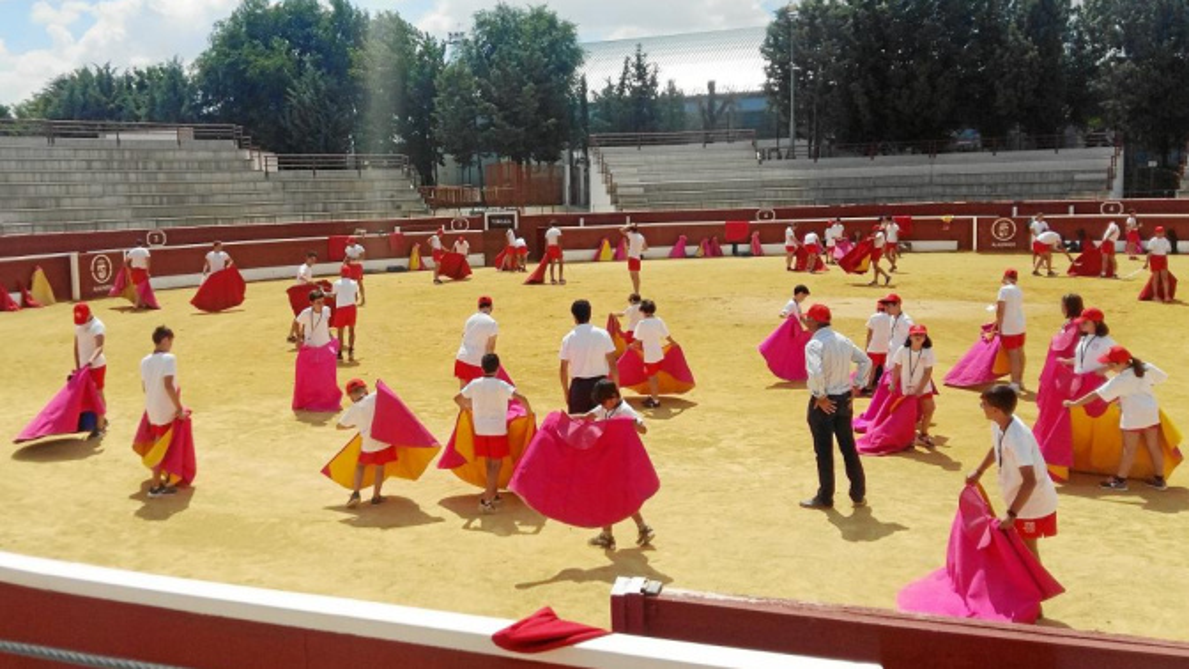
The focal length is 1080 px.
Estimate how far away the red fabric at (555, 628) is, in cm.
327.0
